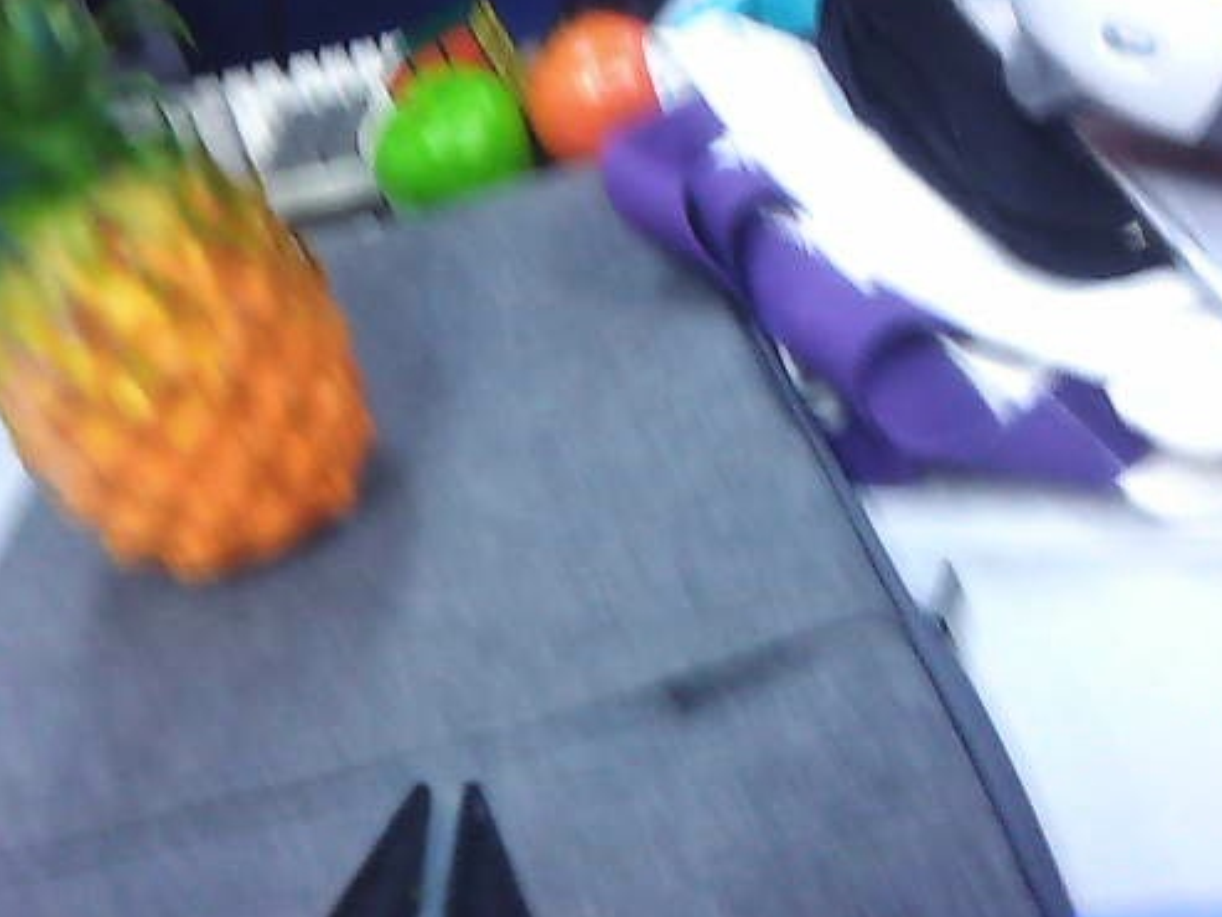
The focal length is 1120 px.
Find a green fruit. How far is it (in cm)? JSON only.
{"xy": [454, 140], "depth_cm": 52.4}
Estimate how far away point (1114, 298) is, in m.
0.34
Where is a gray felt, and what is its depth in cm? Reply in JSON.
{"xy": [598, 603], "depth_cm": 30.1}
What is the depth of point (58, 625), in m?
0.35
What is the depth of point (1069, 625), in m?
0.28
